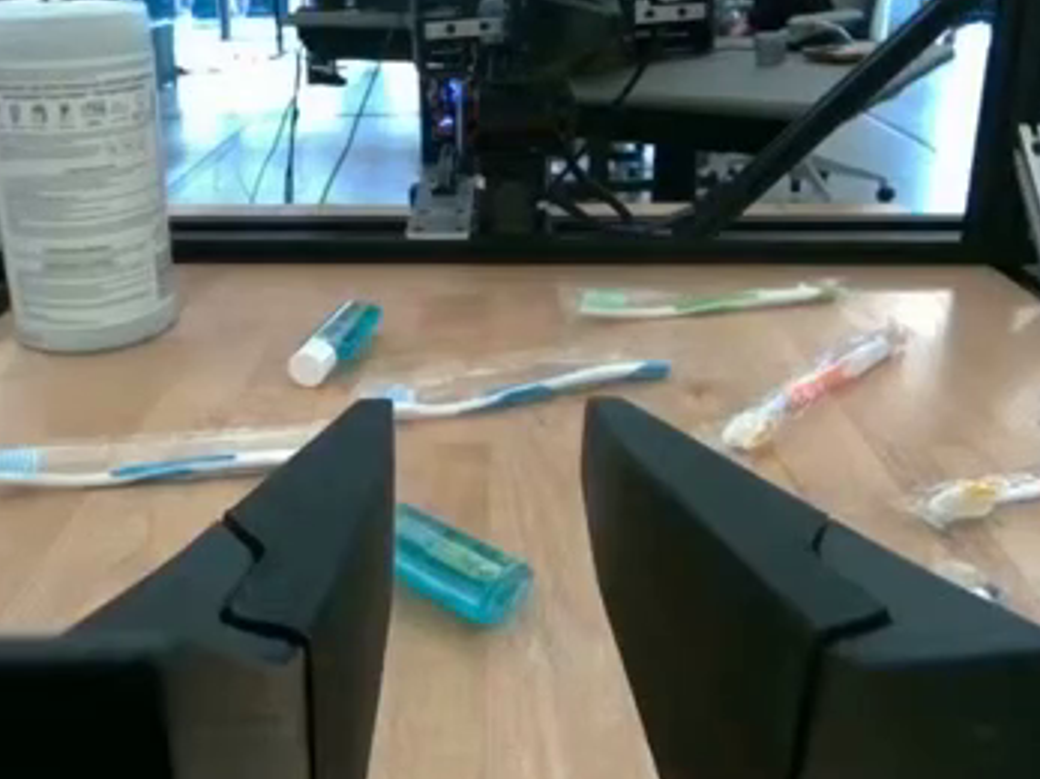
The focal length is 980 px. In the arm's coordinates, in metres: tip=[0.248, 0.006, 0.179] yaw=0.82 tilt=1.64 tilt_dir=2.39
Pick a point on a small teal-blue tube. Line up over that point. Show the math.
Small teal-blue tube: at (454, 567)
Going straight down, the gripper lands: below the picture
Offset right in the picture ≈ 0.005 m
Offset up in the picture ≈ 0.218 m
Picture right, in the arm's axes = (cos(yaw), sin(yaw)) = (cos(0.82), sin(0.82)) = (0.682, 0.731)
Picture up, in the arm's axes = (-sin(yaw), cos(yaw)) = (-0.731, 0.682)
Move = offset right × picture right + offset up × picture up = 0.005 × (0.682, 0.731) + 0.218 × (-0.731, 0.682) = (-0.156, 0.152) m
New position = tip + move = (0.248, 0.006) + (-0.156, 0.152) = (0.092, 0.158) m
Distance to move = √((-0.156)² + 0.152²) = 0.218 m
Already lined up (within 0.02 m)? 0.218 ≥ 0.02, so no
